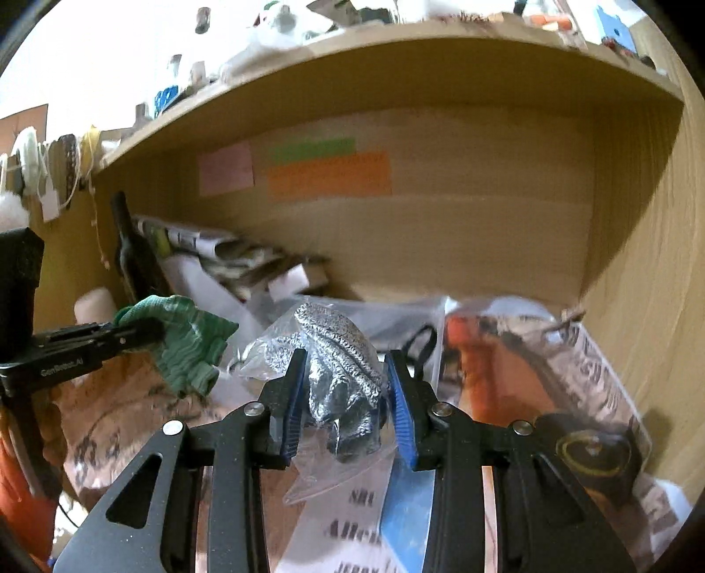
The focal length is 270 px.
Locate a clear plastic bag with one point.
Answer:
(339, 362)

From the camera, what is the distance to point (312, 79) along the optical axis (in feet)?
0.59

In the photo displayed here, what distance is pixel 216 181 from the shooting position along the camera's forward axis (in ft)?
1.48

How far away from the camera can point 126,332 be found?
14.8cm

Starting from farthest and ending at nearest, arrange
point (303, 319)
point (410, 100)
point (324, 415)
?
1. point (410, 100)
2. point (303, 319)
3. point (324, 415)

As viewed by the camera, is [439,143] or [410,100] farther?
[439,143]

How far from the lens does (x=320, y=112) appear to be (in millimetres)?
304

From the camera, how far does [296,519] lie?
0.16 meters

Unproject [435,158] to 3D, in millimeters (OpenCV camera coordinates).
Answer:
(120, -181, 322)

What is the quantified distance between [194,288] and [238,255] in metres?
0.09

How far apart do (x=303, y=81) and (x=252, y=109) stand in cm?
9.0

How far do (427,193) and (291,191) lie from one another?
0.21 metres

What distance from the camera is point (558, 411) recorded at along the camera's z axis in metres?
0.21

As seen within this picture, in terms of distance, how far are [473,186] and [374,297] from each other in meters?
0.24

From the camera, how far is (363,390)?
10.4cm

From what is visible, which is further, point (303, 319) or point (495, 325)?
point (495, 325)

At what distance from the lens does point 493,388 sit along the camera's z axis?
27.1 centimetres

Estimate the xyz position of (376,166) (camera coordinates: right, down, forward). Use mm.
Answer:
(44, -178, 355)
